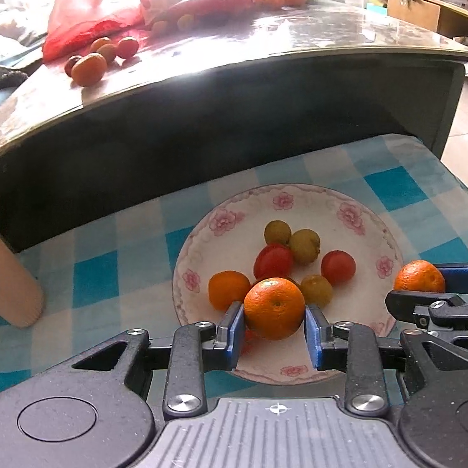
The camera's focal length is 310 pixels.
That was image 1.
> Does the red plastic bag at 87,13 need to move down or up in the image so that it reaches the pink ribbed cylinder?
down
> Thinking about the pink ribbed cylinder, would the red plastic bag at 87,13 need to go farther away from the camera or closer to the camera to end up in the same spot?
closer
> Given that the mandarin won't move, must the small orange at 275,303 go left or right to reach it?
right
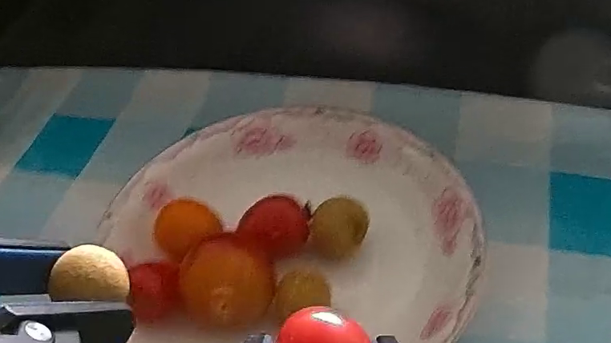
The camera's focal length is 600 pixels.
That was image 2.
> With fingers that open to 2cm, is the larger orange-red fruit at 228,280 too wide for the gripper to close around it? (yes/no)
Yes.
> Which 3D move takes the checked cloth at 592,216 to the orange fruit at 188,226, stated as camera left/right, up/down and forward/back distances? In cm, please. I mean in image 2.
left 21.0; down 0.4; back 2.1
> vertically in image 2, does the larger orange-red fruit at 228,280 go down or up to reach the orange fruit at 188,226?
up
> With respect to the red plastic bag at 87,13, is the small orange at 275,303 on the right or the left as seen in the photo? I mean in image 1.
right
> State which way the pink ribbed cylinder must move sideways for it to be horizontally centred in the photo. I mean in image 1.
right
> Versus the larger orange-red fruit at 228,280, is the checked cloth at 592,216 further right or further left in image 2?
right
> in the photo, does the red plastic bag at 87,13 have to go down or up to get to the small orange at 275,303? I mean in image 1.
down
